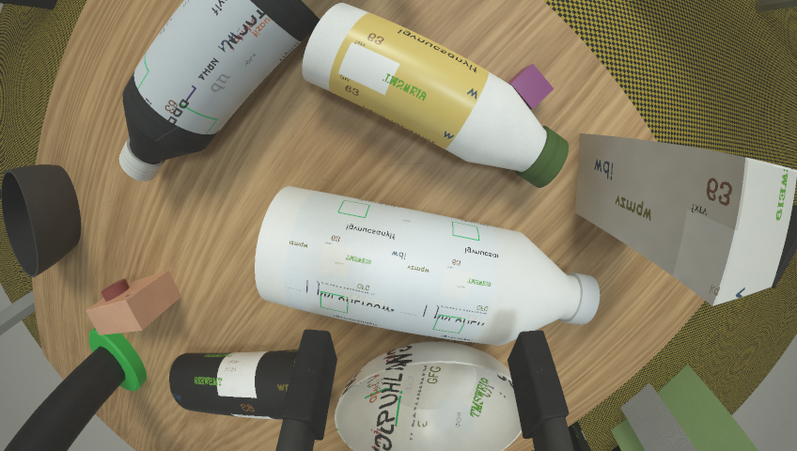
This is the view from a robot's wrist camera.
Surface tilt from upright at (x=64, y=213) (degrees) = 9
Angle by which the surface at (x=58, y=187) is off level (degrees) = 80
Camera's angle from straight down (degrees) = 18
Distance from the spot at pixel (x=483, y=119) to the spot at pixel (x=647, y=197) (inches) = 3
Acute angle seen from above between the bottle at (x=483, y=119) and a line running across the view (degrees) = 28
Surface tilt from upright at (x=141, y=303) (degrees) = 0
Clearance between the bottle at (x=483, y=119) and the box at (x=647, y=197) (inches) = 1
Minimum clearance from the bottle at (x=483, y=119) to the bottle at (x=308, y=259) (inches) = 1
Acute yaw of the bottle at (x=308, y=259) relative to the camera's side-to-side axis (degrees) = 11
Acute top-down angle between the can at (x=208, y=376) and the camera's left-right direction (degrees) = 13
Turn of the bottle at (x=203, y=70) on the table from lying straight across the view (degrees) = 40
